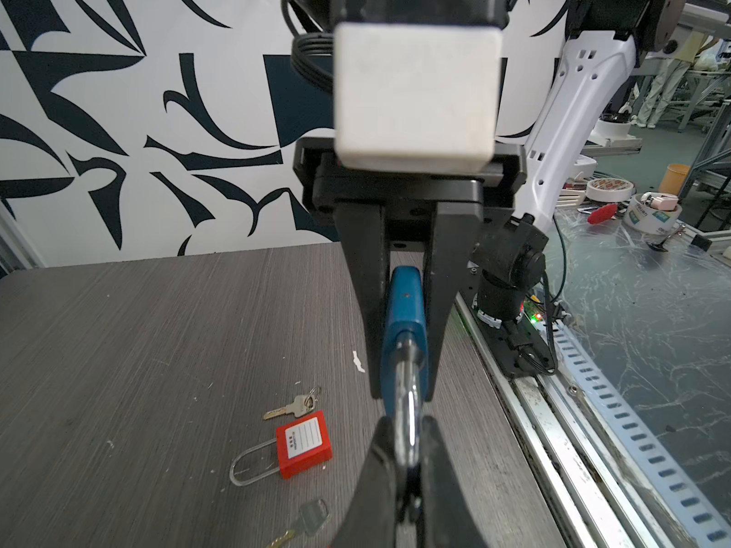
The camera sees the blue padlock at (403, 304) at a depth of 108 mm.
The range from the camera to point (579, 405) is 314 mm.
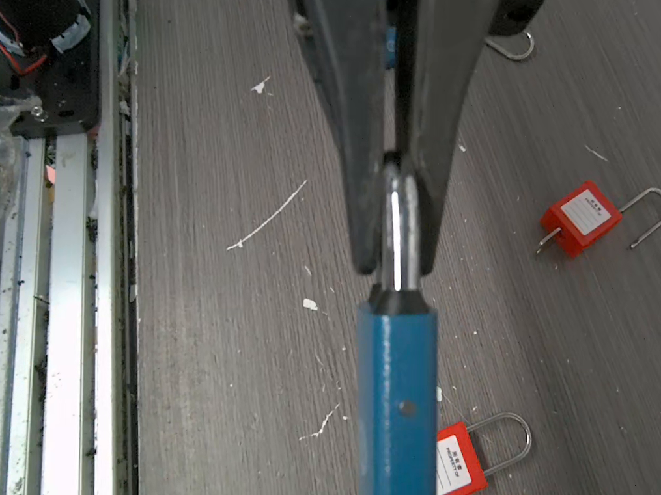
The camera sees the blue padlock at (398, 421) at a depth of 73 mm.
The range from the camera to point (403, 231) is 83 mm.
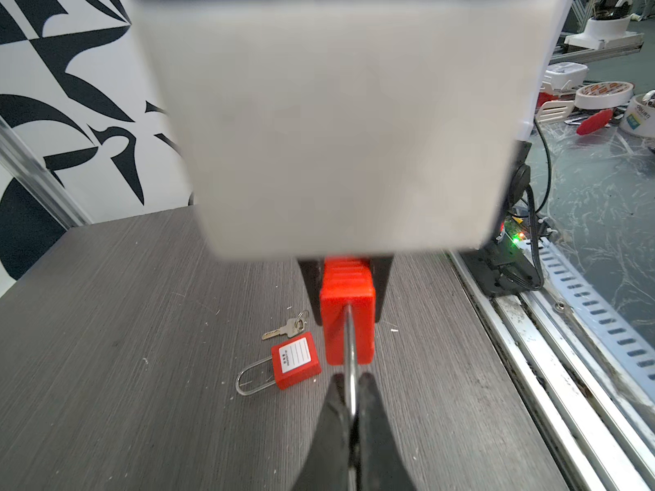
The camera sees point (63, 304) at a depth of 459 mm.
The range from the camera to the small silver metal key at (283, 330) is 343 mm.
